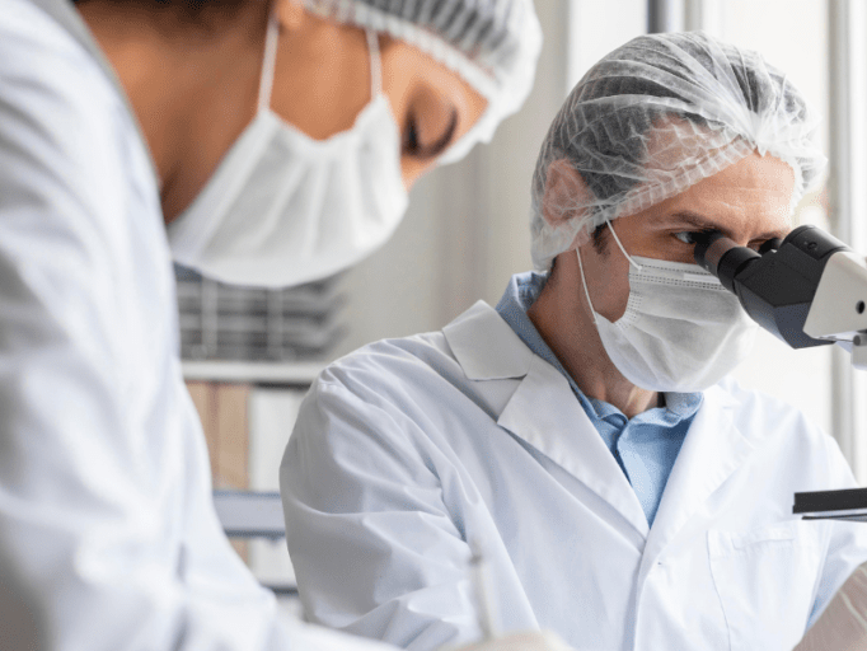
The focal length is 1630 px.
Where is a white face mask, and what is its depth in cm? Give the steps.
Location: (296, 196)
Opposite edges: (187, 266), (395, 125)
Span in the image = √((395 − 187)² + (266 − 125)²) = 251 px
Actual span ≈ 14.2 cm
Distance = focal length × actual span ÷ span in the image = 1630 × 14.2 ÷ 251 = 92.2 cm
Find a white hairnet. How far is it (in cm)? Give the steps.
Location: (664, 131)
Opposite edges: (533, 186), (788, 83)
Span in the image = √((788 − 533)² + (186 − 83)²) = 275 px
Actual span ≈ 22.4 cm
Distance = focal length × actual span ÷ span in the image = 1630 × 22.4 ÷ 275 = 132.8 cm
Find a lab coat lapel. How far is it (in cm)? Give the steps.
Location: (539, 407)
Opposite edges: (462, 315), (646, 534)
Span in the image = √((646 − 462)² + (534 − 315)²) = 286 px
Actual span ≈ 23.5 cm
Distance = focal length × actual span ÷ span in the image = 1630 × 23.5 ÷ 286 = 133.9 cm
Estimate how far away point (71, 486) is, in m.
0.754
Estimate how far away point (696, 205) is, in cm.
129.6
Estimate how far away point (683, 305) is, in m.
1.307
